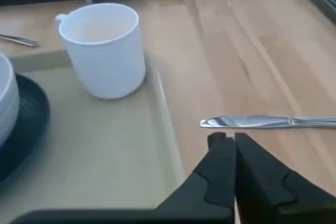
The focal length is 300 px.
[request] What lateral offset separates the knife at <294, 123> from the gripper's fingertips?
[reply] Right by 9.5 cm.
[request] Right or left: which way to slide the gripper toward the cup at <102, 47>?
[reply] Left.
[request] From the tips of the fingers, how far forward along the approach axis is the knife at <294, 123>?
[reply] 22.3 cm.
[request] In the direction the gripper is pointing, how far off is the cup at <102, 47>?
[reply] 20.8 cm.
